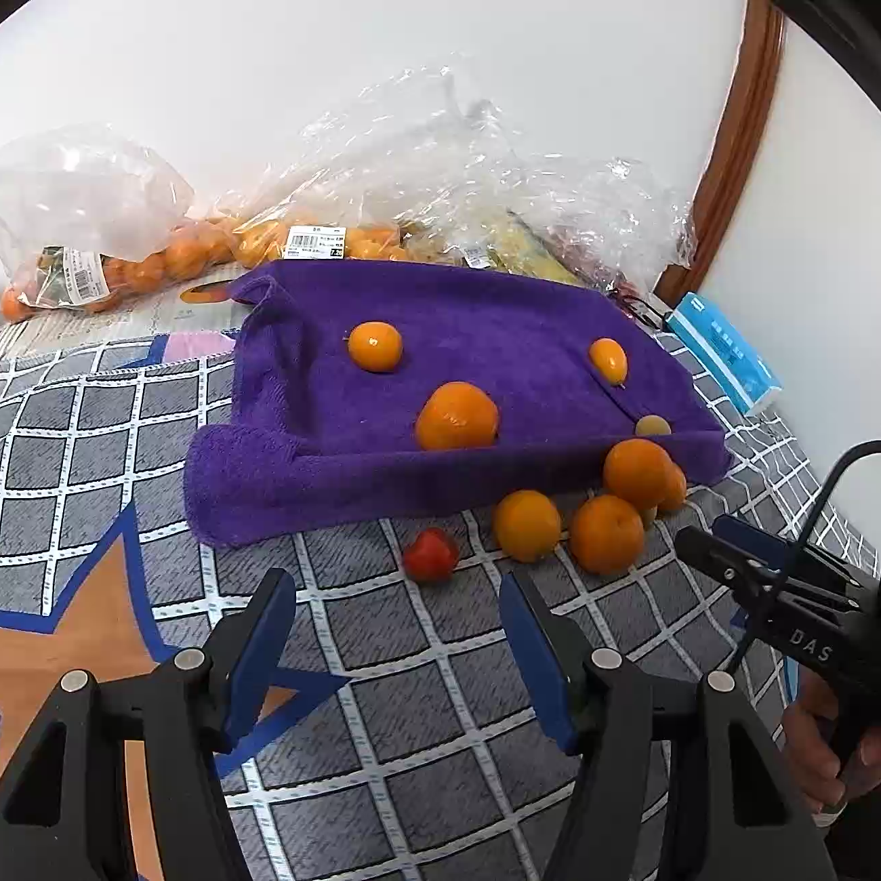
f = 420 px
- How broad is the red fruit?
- Somewhere near 23 mm.
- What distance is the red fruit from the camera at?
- 167 mm from the camera.
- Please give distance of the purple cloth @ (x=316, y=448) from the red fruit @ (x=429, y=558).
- They're about 65 mm apart.
